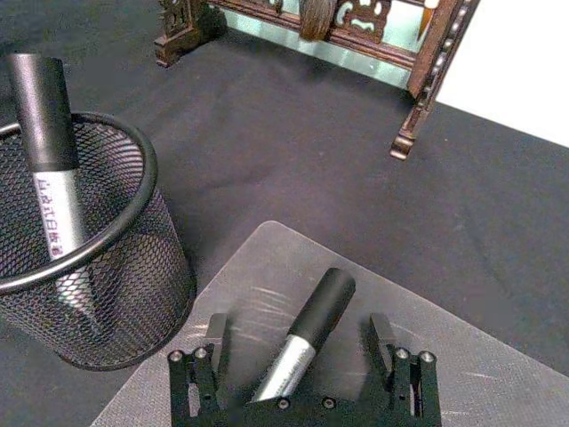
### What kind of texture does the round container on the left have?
The container has a mesh texture with many small openings.

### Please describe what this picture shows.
A gripper is positioned around a marker on a translucent mat, with another marker in a black mesh holder on the left and a carved wooden rack in the background.

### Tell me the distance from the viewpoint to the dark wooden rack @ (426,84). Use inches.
9.9 inches

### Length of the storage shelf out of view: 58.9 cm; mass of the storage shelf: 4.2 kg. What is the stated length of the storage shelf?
The stated length of the storage shelf is 58.9 cm.

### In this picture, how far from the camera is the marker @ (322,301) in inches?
7.3 inches

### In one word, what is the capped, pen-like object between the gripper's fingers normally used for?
Writing

